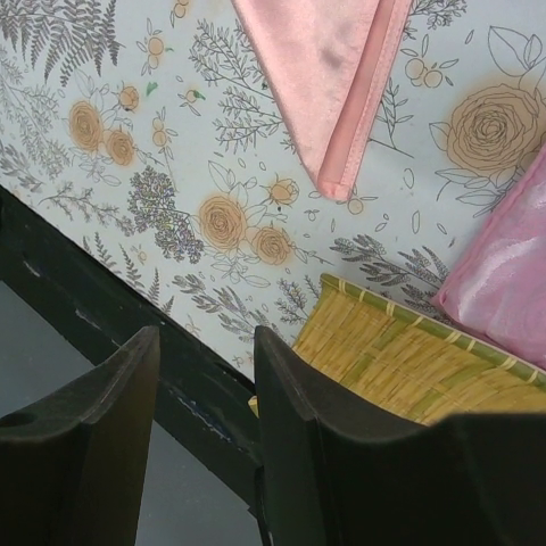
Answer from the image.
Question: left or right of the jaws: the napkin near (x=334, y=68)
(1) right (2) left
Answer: (1)

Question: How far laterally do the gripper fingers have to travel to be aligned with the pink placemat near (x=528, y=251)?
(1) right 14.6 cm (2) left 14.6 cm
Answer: (1)

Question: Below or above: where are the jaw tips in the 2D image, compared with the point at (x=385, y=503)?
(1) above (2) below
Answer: (1)

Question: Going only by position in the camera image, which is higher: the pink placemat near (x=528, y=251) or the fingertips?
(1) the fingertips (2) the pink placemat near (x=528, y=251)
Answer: (2)

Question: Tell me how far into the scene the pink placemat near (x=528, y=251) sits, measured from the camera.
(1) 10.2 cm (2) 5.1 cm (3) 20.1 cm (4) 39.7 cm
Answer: (3)

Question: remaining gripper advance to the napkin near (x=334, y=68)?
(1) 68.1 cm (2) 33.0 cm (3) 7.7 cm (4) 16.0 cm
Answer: (4)

